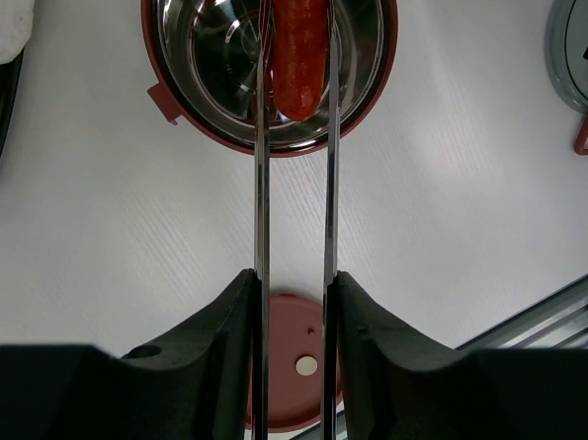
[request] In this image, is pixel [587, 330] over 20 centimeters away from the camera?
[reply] yes
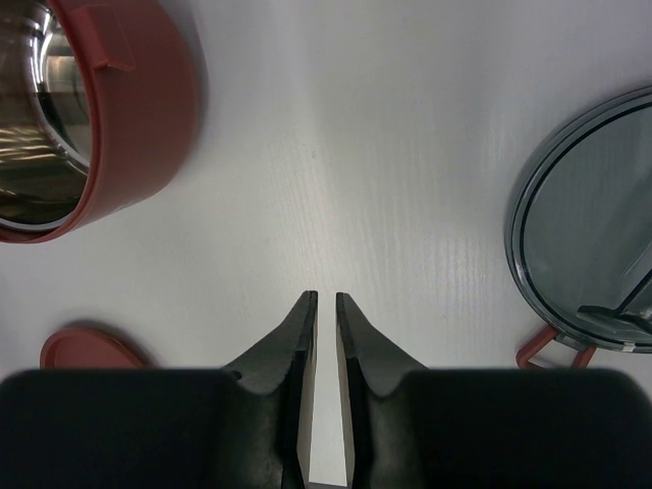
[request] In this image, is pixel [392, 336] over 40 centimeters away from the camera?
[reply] no
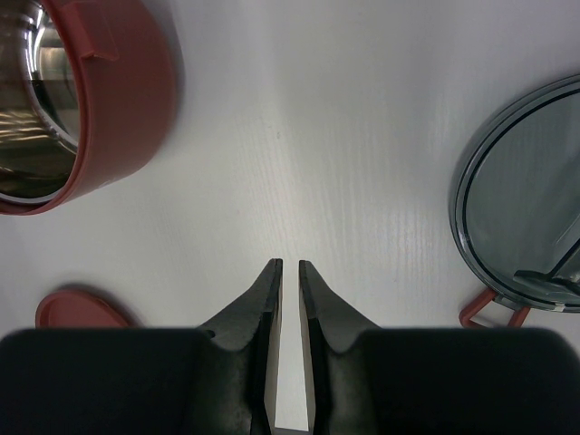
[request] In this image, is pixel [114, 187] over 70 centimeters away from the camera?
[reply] no
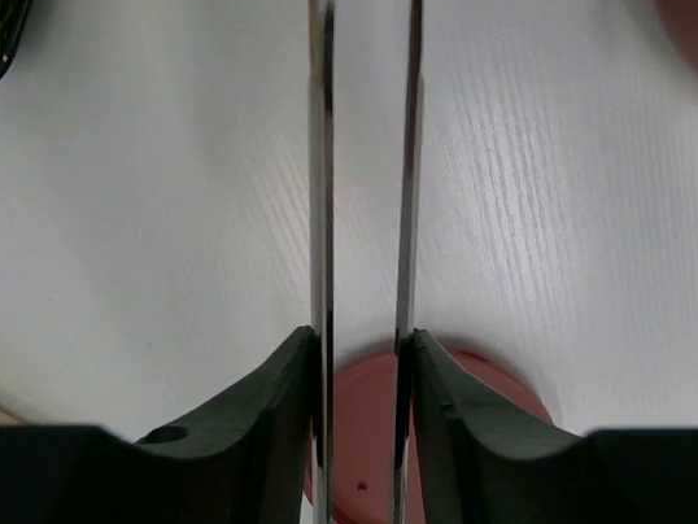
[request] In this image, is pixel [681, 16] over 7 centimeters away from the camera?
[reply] yes
